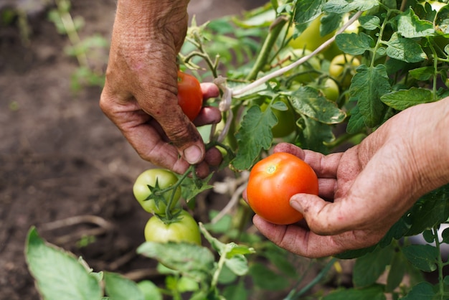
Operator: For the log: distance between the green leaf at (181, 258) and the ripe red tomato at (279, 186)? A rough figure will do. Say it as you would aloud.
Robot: thirteen centimetres
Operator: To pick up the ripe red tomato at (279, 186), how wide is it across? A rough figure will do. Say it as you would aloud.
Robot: six centimetres
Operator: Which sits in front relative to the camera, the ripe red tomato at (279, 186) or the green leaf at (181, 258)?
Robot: the green leaf
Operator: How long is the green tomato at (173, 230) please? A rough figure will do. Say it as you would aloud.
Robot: five centimetres
